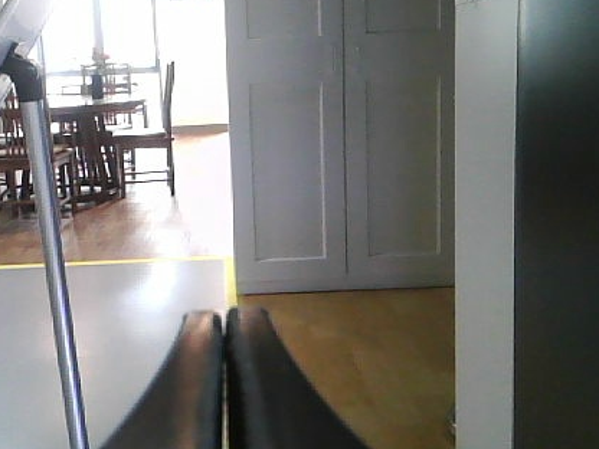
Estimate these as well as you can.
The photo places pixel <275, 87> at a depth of 249 cm.
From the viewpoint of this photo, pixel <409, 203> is 264 cm away.
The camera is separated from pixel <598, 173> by 81 cm.
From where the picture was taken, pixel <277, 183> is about 259 cm away.
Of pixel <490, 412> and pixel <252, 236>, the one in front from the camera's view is pixel <490, 412>.
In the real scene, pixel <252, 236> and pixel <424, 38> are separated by 92 cm, point to point.
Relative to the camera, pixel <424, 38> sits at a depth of 249 cm.
